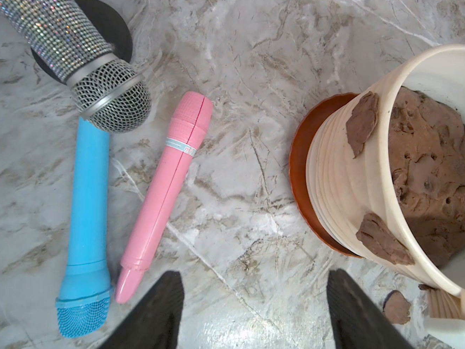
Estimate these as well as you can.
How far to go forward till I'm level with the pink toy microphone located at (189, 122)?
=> 19.9 cm
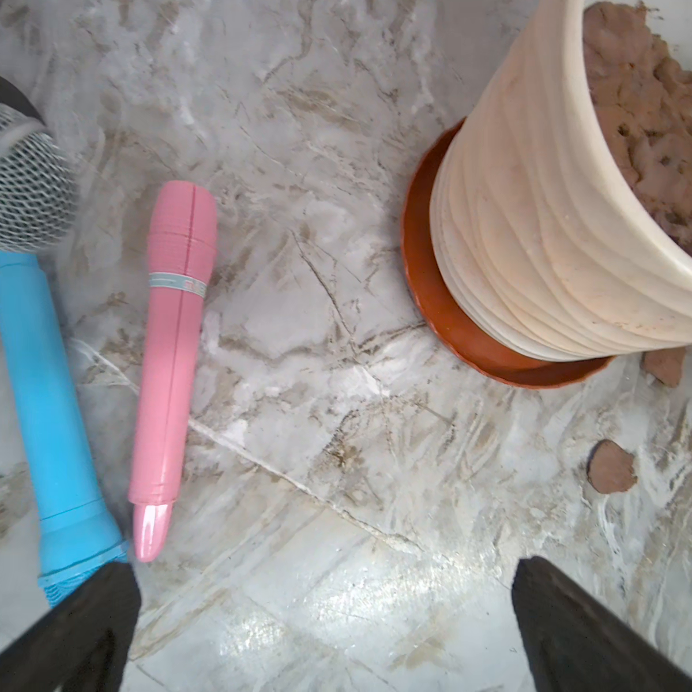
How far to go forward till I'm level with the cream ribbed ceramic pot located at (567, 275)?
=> 12.3 cm
